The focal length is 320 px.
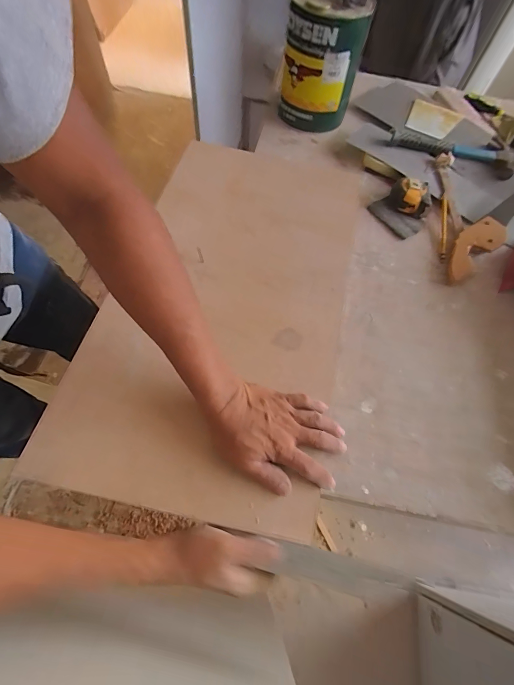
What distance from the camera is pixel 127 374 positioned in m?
0.45

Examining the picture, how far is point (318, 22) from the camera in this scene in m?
0.57

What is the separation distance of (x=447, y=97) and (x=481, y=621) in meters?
1.23

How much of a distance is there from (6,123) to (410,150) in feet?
2.44

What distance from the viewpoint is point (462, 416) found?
467 mm

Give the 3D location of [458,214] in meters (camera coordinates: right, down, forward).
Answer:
(0.408, -0.260, 0.643)

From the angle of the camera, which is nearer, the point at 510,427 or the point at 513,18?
the point at 510,427

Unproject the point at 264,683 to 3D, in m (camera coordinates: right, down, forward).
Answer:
(0.008, 0.343, 0.324)

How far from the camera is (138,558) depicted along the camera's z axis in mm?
336

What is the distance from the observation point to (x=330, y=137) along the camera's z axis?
0.73 meters

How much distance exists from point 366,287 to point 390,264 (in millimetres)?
76

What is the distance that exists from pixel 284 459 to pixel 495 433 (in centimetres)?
31.8

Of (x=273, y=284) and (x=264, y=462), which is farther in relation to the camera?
(x=273, y=284)

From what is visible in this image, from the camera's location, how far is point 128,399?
436mm

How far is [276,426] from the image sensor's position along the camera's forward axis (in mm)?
393

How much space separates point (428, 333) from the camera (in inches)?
20.64

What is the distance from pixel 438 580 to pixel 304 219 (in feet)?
3.74

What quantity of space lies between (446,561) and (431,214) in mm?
1054

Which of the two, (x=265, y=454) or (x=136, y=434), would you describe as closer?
(x=265, y=454)

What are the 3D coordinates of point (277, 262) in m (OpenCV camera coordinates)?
(0.035, -0.138, 0.548)

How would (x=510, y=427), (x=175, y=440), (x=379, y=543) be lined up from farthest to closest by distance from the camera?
(x=379, y=543), (x=510, y=427), (x=175, y=440)

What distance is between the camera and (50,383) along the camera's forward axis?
4.007 feet

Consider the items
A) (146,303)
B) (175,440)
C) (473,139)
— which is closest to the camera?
(146,303)
